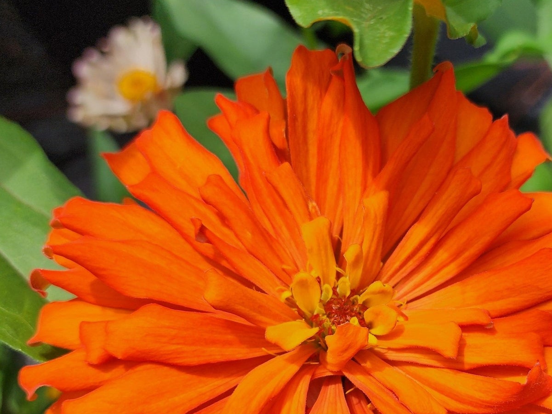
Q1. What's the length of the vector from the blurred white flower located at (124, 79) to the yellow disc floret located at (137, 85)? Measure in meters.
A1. 0.004 meters

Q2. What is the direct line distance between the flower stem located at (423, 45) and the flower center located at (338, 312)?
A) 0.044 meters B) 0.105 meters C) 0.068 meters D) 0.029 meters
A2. A

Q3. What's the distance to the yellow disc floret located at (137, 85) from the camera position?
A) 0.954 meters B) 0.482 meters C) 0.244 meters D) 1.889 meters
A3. C

